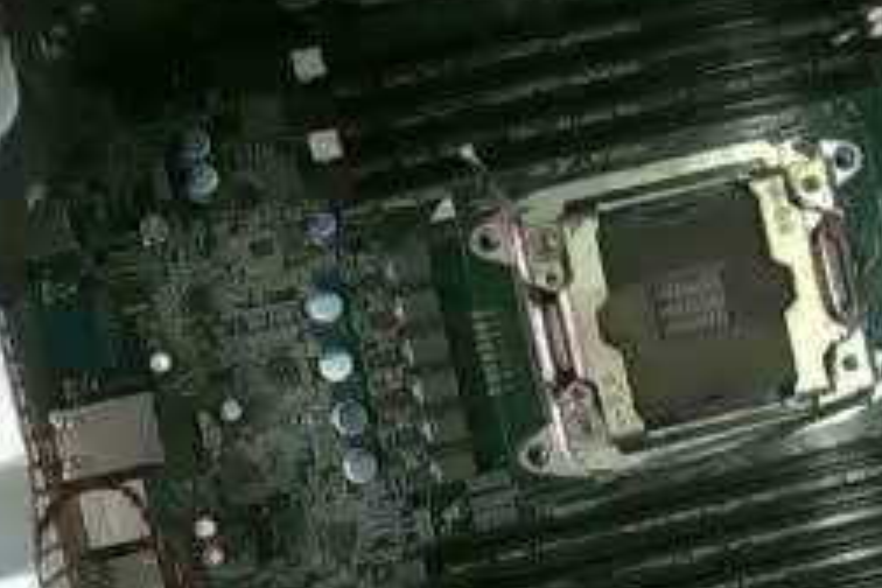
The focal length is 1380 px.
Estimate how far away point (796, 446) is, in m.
0.354
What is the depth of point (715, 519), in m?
0.354
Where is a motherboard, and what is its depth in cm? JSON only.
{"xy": [649, 407], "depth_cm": 35.2}
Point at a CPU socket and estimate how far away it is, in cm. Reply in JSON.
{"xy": [691, 285], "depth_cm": 35.2}
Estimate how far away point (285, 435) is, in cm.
35.4
